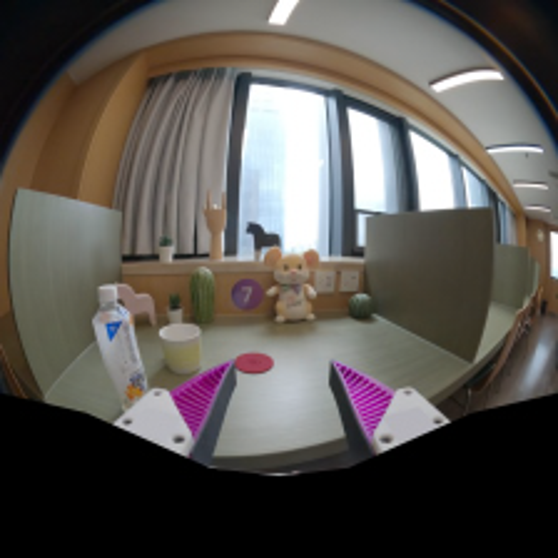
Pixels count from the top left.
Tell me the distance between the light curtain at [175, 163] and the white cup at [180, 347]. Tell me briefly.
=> About 952 millimetres apart.
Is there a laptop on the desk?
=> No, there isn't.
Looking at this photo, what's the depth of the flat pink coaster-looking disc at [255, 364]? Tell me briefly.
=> Around 458 millimetres.
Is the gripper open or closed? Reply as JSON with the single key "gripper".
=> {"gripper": "open"}
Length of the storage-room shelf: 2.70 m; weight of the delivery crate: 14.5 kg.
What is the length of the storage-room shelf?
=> The storage-room shelf is 2.70 m long.
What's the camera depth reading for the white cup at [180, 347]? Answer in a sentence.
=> The white cup at [180, 347] sits about 382 millimetres away.
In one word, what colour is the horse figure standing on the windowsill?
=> Black
